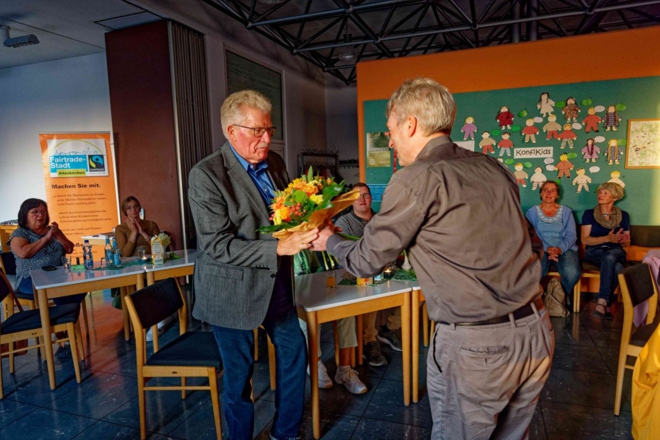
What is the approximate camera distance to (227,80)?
22.2 ft

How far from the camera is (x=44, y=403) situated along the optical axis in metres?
3.04

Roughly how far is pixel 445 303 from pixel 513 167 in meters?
4.85

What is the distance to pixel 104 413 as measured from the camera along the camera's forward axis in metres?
2.87

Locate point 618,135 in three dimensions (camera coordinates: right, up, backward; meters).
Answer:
(3.60, 1.05, -5.27)

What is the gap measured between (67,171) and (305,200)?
6.04 meters

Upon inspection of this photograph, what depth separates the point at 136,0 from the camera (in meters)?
5.00

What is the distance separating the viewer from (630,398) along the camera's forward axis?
2.88 meters

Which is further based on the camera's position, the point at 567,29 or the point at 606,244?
the point at 567,29

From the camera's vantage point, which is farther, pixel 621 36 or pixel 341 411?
pixel 621 36

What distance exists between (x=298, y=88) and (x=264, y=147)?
7.48 meters

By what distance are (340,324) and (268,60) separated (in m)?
6.18

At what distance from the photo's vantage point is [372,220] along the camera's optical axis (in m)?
1.47

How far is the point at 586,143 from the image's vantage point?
17.7 ft

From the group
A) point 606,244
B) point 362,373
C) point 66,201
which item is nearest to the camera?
point 362,373

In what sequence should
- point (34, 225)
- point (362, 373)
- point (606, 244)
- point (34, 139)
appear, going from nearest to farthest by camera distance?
point (362, 373), point (34, 225), point (606, 244), point (34, 139)

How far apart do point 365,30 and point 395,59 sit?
37.3 inches

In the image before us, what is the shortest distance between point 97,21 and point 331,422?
5778 mm

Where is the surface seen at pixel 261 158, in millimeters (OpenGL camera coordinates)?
(-345, 309, -2131)

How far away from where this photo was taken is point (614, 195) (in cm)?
507

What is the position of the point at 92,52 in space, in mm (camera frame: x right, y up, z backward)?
(-3969, 2801, -7066)

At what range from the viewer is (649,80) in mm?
5156

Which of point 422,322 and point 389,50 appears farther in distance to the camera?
point 389,50
